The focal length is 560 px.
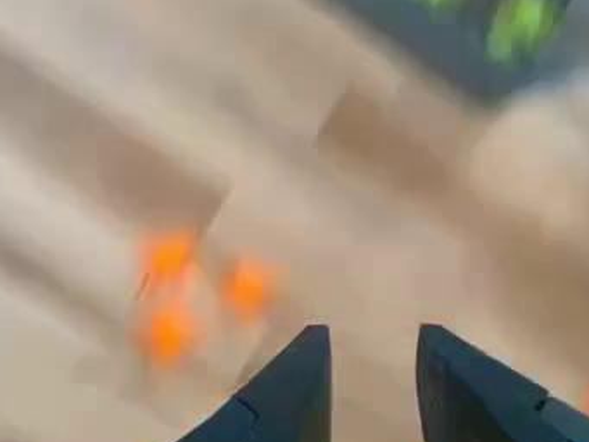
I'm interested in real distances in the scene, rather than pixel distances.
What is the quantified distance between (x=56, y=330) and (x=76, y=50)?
5.06 inches

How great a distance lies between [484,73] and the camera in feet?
0.985

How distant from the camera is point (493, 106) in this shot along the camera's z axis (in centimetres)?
29.9

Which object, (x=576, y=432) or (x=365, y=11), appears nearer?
(x=576, y=432)

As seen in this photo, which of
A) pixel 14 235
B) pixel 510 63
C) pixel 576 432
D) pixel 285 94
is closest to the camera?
pixel 576 432

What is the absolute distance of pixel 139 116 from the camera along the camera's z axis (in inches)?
10.61

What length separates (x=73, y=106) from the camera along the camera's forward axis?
266mm

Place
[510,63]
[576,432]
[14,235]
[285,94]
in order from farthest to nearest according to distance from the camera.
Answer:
[510,63] > [285,94] > [14,235] > [576,432]

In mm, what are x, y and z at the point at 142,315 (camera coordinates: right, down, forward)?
(-69, 43, 257)

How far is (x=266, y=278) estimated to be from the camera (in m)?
0.268

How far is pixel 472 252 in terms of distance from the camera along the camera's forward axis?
28.6cm

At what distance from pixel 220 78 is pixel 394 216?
0.359ft

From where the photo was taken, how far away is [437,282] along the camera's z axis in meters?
0.281

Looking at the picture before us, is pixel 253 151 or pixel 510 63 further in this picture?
pixel 510 63

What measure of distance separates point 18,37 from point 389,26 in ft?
0.586

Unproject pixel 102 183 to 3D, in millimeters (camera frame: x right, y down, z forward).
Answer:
(-87, -17, 263)

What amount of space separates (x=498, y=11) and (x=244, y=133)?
15.5 cm

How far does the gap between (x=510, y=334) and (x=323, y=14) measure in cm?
19.1

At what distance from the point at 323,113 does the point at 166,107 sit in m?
0.076

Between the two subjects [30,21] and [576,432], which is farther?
[30,21]

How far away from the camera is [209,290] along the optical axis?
0.263m

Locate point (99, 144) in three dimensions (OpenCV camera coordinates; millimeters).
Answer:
(-89, -35, 265)

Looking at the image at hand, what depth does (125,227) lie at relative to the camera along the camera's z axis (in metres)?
0.261
